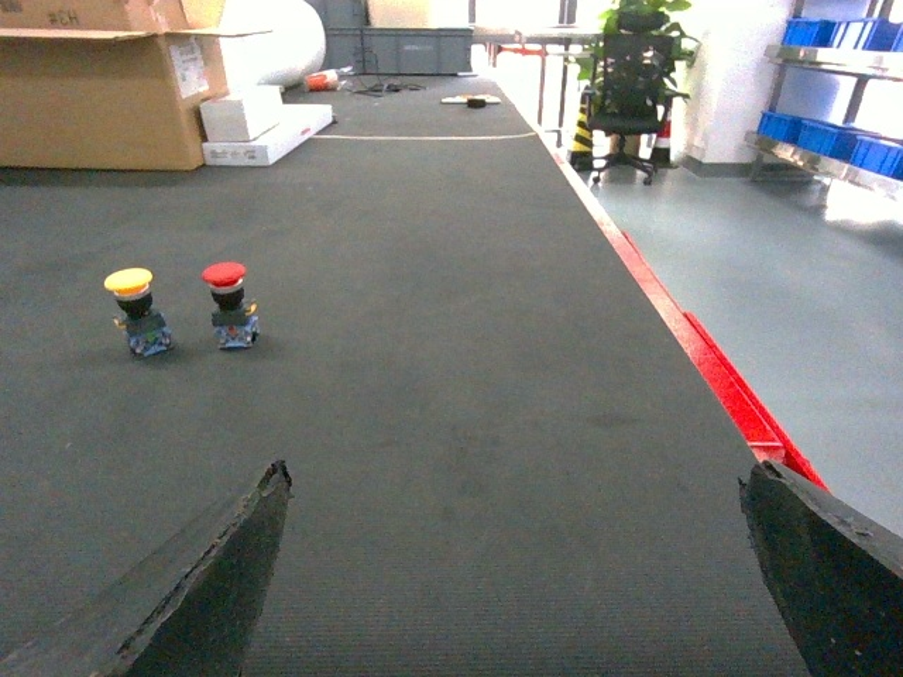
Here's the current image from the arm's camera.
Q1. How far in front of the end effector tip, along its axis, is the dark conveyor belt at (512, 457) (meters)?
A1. 0.253 m

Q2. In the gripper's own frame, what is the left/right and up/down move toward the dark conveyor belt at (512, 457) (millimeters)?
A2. 26 mm right, then 215 mm down

